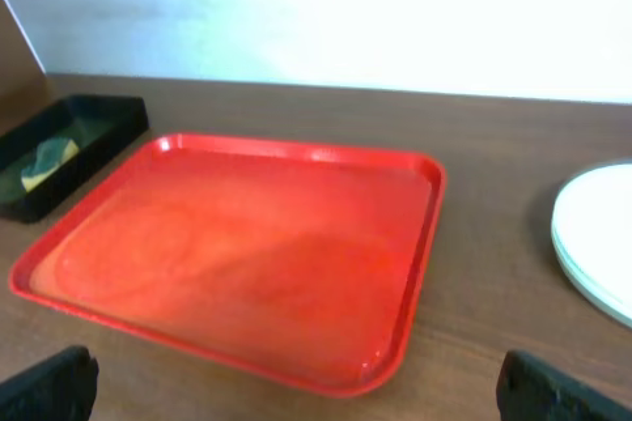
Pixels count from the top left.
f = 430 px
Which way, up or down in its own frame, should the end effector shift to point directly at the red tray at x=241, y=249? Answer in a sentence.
It's down in the gripper's frame.
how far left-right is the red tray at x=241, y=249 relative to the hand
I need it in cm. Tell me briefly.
For the red tray: 5.7 centimeters to the left.
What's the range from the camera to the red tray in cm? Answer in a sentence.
It's 43.8 centimeters away.
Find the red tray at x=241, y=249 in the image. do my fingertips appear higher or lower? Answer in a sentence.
The fingertips are lower in the image.
